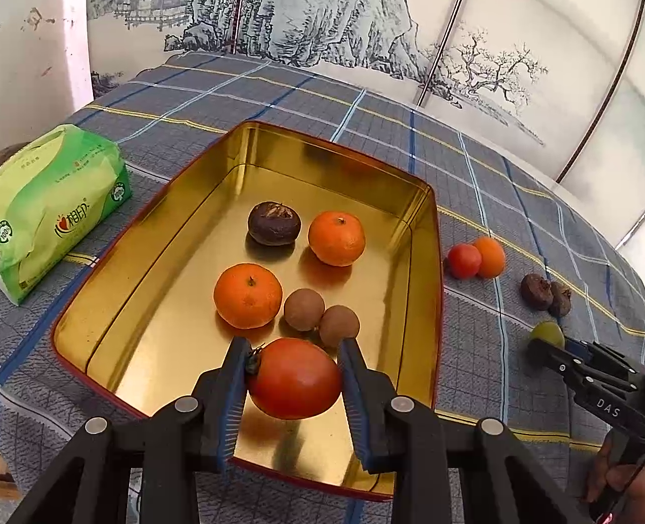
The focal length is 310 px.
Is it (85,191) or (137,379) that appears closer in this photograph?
(137,379)

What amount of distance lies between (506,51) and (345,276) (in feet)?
2.481

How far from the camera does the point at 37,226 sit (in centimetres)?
13.1

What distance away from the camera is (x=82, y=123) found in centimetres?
27.7

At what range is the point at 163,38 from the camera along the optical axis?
1.893 feet

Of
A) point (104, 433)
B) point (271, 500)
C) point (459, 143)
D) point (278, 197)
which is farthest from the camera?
point (459, 143)

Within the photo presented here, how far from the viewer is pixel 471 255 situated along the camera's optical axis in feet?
0.786

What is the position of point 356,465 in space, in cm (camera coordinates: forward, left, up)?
(14.2, -2.1, -11.0)

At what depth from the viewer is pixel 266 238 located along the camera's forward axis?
0.212m

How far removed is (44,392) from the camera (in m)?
0.099

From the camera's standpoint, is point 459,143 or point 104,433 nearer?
point 104,433

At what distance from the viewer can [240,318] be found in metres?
0.161

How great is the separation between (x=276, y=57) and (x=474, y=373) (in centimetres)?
76.7

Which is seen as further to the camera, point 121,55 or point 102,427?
point 121,55

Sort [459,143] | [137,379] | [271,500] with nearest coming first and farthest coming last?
[271,500], [137,379], [459,143]

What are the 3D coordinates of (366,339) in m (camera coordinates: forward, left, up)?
(0.197, -0.029, -0.050)

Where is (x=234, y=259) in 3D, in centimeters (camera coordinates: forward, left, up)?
(21.0, 6.1, 0.2)

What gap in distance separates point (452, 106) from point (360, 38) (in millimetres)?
287

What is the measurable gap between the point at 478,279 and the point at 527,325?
7.1 centimetres

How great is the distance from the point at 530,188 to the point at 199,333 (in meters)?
0.584

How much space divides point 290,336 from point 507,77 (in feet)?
2.677

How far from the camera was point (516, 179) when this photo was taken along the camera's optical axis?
18.99 inches

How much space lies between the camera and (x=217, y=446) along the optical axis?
0.202 feet
